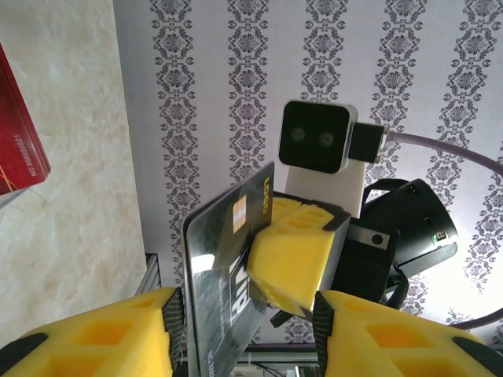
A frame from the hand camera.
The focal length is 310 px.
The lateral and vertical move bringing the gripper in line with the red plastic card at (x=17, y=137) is 132 millimetres left and 23 millimetres up.
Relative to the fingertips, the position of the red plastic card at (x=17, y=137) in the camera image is higher.
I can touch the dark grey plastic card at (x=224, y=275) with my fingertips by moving 8 millimetres left, 0 millimetres up and 12 millimetres forward.
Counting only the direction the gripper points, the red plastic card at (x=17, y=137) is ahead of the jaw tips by 100 millimetres.
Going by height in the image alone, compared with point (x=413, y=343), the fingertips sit higher.
